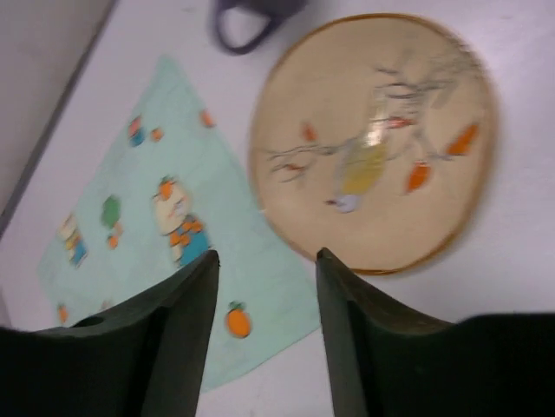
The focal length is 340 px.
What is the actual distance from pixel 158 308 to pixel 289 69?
0.885 feet

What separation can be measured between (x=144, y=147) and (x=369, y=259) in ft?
1.046

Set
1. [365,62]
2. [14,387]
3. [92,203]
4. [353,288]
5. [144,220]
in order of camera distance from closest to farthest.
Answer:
[14,387] → [353,288] → [365,62] → [144,220] → [92,203]

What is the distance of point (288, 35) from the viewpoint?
0.998ft

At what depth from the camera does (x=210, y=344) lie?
409mm

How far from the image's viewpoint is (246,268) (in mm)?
363

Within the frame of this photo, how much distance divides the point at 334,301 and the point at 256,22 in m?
0.304

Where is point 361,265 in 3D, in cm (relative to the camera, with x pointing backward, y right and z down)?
(-27.2, 6.5, 4.3)

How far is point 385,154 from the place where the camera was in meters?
0.262

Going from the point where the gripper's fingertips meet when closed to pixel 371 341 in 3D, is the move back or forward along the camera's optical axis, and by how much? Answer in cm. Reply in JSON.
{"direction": "back", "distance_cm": 9.0}

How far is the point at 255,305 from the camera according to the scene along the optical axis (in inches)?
14.27

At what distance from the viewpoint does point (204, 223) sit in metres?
0.391

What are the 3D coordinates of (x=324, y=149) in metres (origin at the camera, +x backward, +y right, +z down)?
(-0.291, 0.039, -0.052)

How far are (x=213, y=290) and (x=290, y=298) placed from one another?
21.3 cm

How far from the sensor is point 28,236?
2.254 ft

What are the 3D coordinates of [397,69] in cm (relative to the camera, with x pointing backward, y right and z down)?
(-24.7, 8.6, -10.3)

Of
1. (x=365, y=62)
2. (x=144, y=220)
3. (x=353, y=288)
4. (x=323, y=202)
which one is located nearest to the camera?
(x=353, y=288)

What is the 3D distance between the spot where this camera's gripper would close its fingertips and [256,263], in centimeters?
21.0

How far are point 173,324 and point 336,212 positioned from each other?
8.78 inches

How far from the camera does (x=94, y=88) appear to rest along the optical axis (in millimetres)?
491

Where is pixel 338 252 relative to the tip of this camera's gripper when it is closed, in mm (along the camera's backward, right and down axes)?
(-141, 55, 16)

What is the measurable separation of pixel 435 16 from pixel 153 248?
15.41 inches

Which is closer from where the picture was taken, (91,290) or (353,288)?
(353,288)

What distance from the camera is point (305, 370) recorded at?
33.7 centimetres

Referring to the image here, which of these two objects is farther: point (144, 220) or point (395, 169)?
point (144, 220)

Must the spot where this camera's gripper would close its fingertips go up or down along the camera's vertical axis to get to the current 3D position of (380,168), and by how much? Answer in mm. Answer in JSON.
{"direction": "up", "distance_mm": 52}

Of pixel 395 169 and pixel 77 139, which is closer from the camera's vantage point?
pixel 395 169
